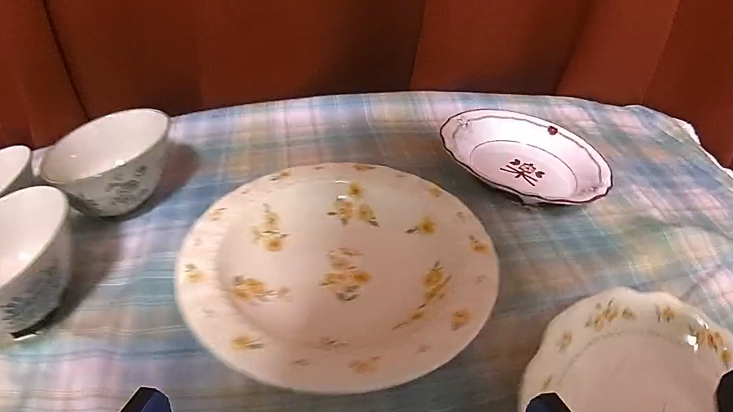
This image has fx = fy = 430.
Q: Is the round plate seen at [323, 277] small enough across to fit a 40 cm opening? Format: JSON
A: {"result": true}
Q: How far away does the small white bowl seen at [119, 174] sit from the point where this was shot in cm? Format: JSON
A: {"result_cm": 28.7}
